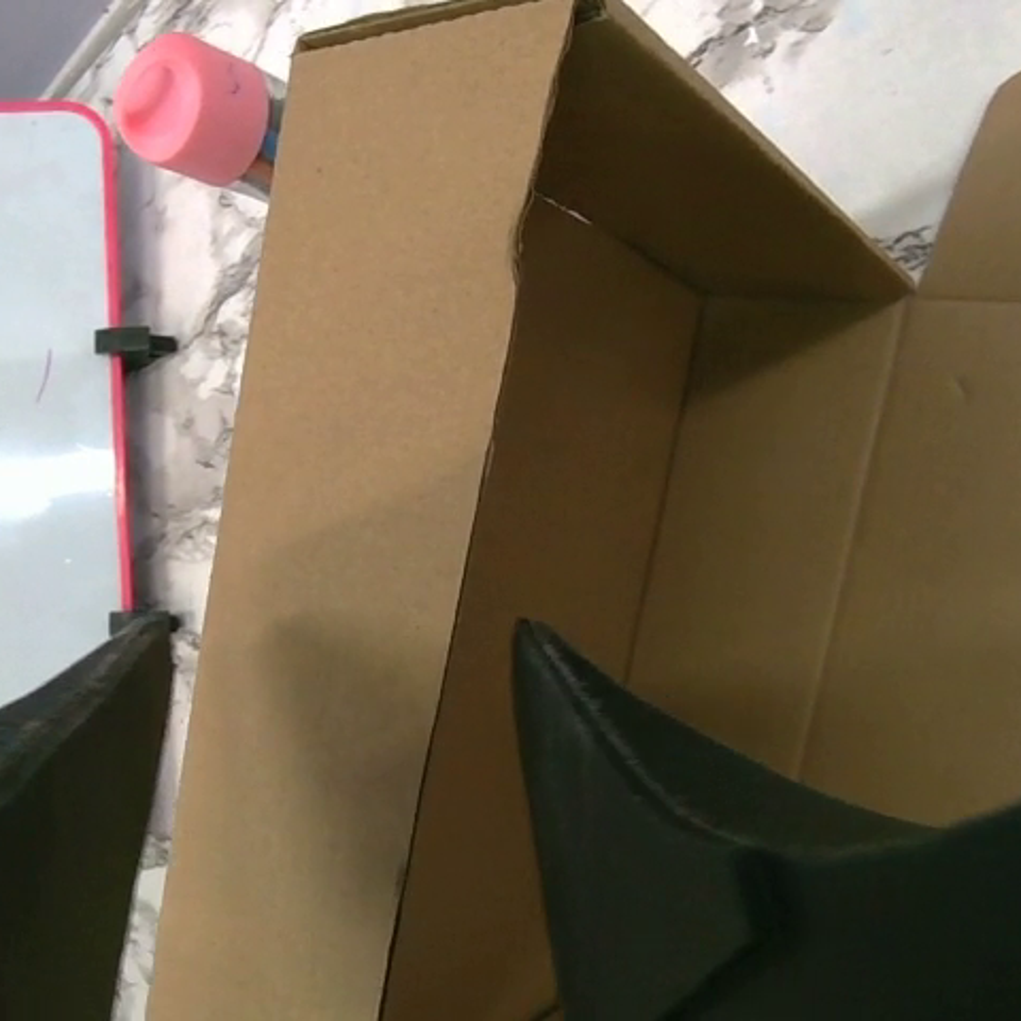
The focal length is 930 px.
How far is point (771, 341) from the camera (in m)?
0.280
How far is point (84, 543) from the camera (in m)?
0.488
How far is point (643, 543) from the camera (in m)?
0.301
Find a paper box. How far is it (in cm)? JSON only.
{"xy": [875, 505], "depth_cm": 26.0}
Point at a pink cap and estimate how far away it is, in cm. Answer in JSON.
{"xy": [192, 96], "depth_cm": 28.8}
